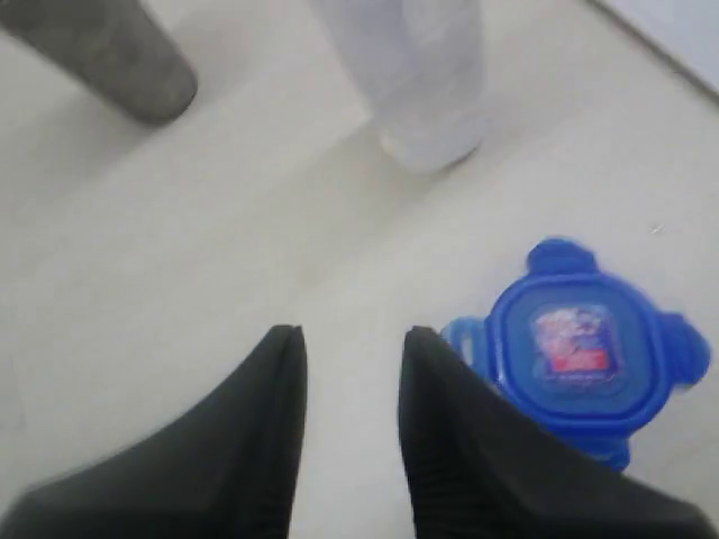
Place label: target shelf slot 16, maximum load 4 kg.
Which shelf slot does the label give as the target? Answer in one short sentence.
The label gives shelf slot 16 as the target.
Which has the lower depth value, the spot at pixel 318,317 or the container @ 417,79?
The container @ 417,79
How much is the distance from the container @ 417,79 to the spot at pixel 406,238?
4.0 inches
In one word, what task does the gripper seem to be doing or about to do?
Grasping
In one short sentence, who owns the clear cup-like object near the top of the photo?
I can't tell from the photo who owns it.
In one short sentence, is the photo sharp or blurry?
The photo is rather soft and blurry.
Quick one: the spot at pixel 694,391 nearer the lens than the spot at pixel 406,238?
Yep
